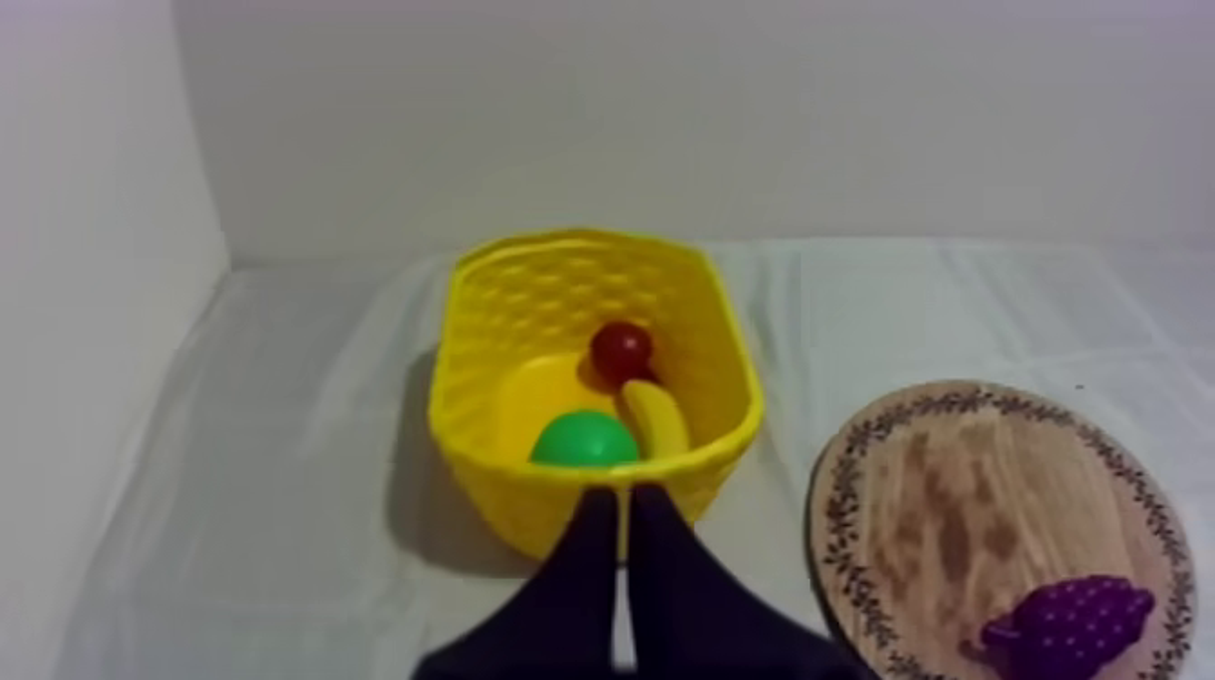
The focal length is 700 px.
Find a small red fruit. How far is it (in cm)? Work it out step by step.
Location: (621, 348)
Edge pixels: (617, 321), (624, 383)
Size in the image = √((624 - 617)² + (383 - 321)²) = 62 px
True size ≈ 4.7 cm
Depth = focal length × true size / size in the image = 700 × 4.7 / 62 = 53.1 cm
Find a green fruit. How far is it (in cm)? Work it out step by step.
Location: (583, 440)
Edge pixels: (539, 439), (633, 439)
Size in the image = 633 - 539 = 94 px
True size ≈ 6.0 cm
Depth = focal length × true size / size in the image = 700 × 6.0 / 94 = 44.7 cm
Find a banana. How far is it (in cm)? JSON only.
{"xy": [655, 420], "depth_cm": 47.7}
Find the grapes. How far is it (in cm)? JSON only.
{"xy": [1064, 624], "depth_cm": 32.9}
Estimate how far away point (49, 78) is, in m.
0.36
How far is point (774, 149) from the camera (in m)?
0.66
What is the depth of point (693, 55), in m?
0.61
